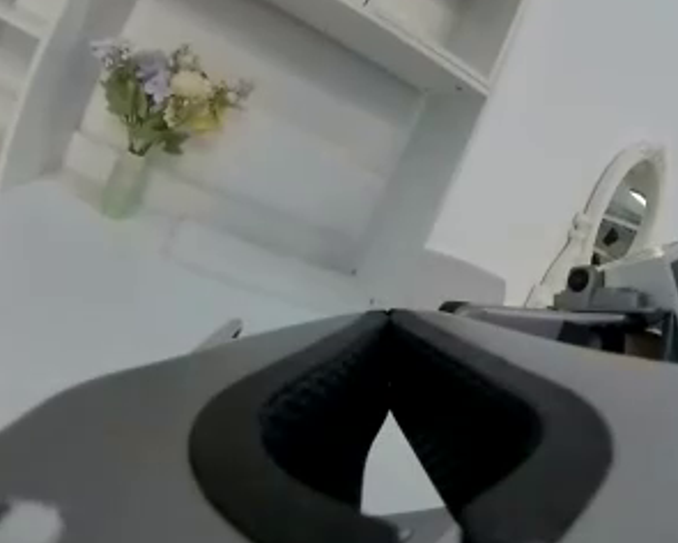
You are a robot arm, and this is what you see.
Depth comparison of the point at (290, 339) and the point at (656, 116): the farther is the point at (656, 116).
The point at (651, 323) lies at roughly 16.1 centimetres from the camera.
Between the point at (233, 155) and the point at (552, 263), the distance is 113.3 centimetres.
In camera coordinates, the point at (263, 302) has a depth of 62.2 centimetres.
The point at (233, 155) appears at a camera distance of 71.9 centimetres.
